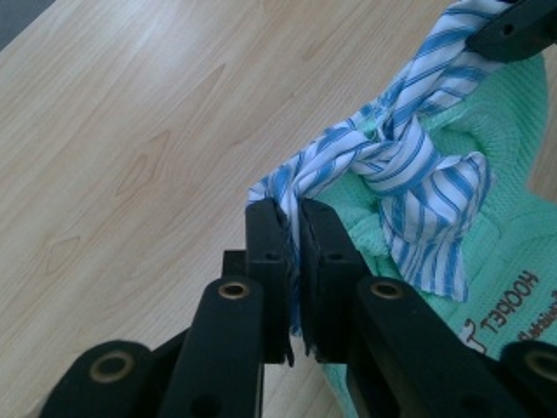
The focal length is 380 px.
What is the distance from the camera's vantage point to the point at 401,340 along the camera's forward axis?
5.8cm

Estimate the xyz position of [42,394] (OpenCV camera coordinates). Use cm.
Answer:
(-13.9, 11.0, 21.0)

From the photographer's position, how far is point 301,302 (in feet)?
0.296

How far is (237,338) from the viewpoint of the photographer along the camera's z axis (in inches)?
2.30

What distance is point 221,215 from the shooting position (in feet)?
0.812

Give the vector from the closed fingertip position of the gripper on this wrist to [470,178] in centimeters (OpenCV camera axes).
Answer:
(5.6, -1.6, 0.4)

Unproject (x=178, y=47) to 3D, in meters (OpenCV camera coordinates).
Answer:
(-0.082, -0.132, 0.301)

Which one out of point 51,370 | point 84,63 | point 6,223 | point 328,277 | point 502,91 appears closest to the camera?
point 328,277

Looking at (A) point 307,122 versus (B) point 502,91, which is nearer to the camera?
(B) point 502,91

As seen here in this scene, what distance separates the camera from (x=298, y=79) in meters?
0.285

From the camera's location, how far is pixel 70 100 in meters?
0.285

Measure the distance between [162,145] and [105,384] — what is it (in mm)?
235

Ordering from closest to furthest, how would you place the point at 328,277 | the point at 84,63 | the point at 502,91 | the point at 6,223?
the point at 328,277 < the point at 502,91 < the point at 6,223 < the point at 84,63

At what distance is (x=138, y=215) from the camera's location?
0.248 metres

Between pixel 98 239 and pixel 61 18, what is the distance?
0.219 metres

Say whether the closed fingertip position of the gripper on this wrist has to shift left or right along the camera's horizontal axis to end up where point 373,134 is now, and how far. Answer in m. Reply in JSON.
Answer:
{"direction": "right", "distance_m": 0.025}

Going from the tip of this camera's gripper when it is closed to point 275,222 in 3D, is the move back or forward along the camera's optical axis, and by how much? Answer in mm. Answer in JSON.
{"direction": "back", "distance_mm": 23}

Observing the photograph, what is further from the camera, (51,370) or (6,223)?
(6,223)

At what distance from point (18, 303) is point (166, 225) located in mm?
107

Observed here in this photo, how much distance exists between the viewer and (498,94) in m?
0.138

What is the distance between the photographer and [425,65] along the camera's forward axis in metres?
0.104

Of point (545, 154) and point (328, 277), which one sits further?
point (545, 154)

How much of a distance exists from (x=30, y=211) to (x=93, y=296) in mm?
82

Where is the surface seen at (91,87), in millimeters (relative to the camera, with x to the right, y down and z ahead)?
(-150, -97, 289)

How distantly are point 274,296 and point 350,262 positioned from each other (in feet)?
0.055

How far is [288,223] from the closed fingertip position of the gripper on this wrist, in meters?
0.019

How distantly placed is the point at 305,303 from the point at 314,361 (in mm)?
144
